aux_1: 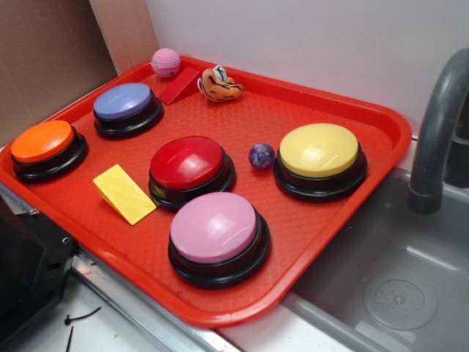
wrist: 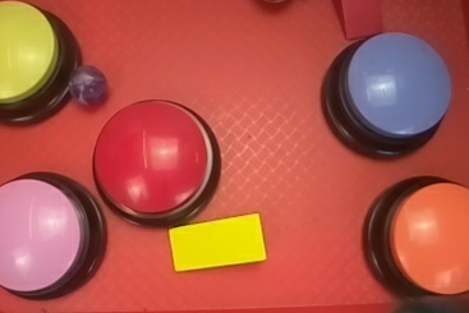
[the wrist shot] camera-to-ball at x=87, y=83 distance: 27.6 cm.
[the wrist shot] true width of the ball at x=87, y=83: 2.6 cm.
